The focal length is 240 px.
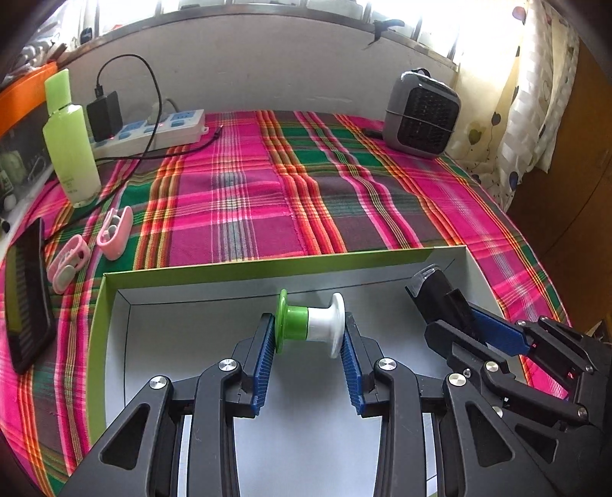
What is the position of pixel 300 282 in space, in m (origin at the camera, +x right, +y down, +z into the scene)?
(-0.003, 0.013, 0.136)

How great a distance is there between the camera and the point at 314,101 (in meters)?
0.421

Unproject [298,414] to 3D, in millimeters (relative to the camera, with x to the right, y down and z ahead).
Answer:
(-3, 79, 101)

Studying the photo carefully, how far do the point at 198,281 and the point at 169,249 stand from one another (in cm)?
5.7

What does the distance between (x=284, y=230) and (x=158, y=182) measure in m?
0.139

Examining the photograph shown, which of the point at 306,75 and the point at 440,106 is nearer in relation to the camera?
the point at 440,106

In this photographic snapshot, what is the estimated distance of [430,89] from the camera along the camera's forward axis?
0.228 m

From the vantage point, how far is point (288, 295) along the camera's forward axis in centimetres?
14.2

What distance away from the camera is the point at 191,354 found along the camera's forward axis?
0.362ft

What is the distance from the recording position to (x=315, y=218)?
0.190 metres

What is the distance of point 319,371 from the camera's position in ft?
0.384

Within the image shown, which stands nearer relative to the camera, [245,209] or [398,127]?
[245,209]

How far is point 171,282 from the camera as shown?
11.1 centimetres

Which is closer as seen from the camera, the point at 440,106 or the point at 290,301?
the point at 290,301

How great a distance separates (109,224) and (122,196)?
0.057 meters

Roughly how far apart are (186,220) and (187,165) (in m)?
0.089

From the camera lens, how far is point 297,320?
0.104 meters
